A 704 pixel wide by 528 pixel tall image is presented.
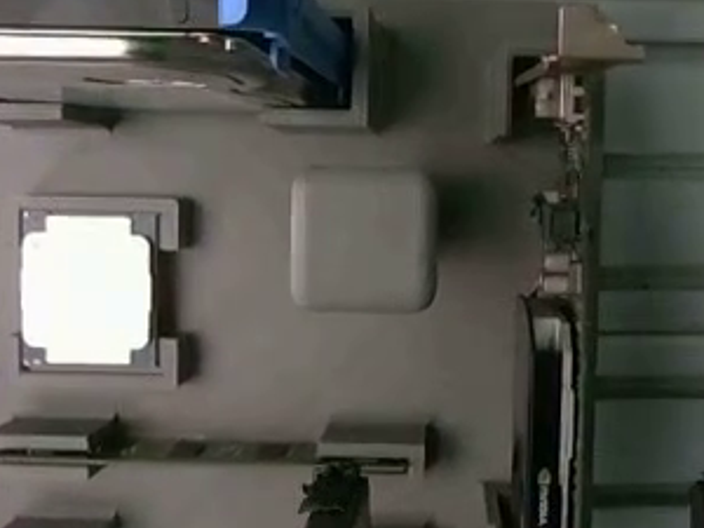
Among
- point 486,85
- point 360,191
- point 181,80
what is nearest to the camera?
point 360,191

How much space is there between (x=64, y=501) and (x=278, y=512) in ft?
0.247

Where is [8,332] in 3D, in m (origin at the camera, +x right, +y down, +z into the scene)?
(-0.118, 0.023, 0.340)

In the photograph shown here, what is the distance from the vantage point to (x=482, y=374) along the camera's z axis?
12.80 inches

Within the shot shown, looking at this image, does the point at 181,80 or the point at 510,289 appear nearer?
the point at 181,80

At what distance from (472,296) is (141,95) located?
0.423 ft

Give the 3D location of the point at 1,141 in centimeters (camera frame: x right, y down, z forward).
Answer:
(-12.0, -4.3, 33.7)

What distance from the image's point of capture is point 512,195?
317mm

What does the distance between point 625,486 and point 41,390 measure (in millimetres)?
209

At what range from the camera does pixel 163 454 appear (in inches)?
12.52

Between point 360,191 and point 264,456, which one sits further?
point 264,456

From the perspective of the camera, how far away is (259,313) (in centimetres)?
33.2

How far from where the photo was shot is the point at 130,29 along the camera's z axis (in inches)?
6.99

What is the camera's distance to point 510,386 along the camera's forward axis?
32.5 centimetres

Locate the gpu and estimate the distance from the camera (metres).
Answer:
(552, 407), 0.247 metres

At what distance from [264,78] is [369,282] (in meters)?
0.064

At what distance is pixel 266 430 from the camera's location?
33.4cm

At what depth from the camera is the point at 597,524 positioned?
0.330 metres
